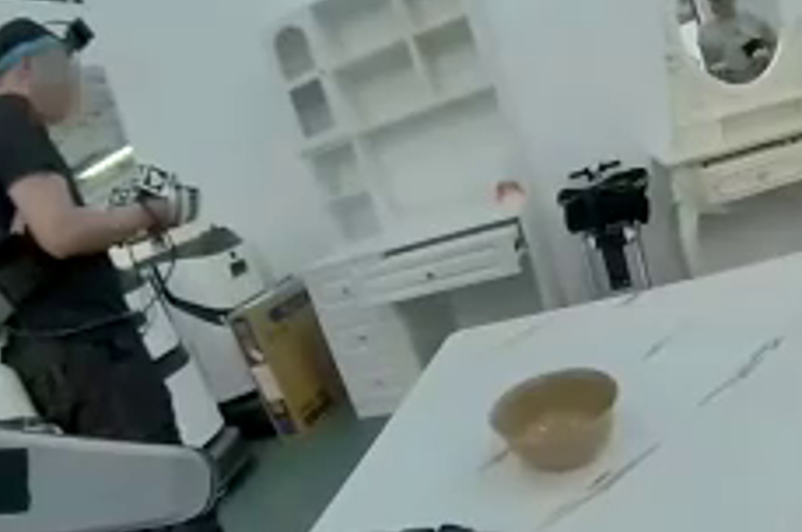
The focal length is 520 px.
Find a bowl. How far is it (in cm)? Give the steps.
Pixel: (558, 418)
Opposite edges: (502, 436), (614, 408)
Apparent size = √((614 - 502)² + (436 - 408)²) = 115 px
True size ≈ 10.5 cm
Depth = focal length × true size / apparent size = 520 × 10.5 / 115 = 47.5 cm
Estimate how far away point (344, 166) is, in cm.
247.9
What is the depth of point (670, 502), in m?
0.347
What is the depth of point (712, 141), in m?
2.050
